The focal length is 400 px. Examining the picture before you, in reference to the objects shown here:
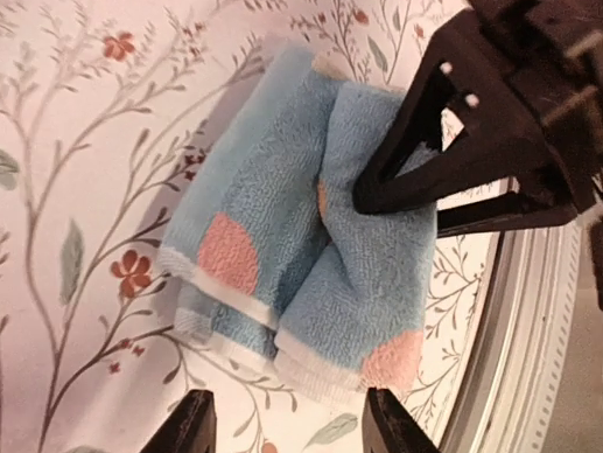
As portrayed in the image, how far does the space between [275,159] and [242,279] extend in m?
0.048

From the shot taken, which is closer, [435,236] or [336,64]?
[435,236]

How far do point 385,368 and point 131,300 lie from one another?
89 mm

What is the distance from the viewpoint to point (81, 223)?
0.121 m

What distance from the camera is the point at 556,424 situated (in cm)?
29.5

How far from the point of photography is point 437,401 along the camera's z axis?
20.4cm

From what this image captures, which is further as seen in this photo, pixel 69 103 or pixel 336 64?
pixel 336 64

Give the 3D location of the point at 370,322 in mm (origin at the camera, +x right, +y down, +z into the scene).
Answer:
(23, 32, 129)

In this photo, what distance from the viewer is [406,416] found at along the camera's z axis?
0.079 meters

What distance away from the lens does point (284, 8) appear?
0.181 metres

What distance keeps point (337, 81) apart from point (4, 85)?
15.1cm

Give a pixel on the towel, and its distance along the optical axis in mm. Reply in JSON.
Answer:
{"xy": [270, 235], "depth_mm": 143}

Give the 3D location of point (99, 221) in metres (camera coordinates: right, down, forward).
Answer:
(-0.069, -0.001, 0.124)

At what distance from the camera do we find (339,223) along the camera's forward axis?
147 millimetres

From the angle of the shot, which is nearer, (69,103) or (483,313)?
(69,103)

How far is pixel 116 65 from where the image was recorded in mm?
132

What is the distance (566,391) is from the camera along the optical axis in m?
0.309

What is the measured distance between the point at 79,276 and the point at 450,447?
23.1cm
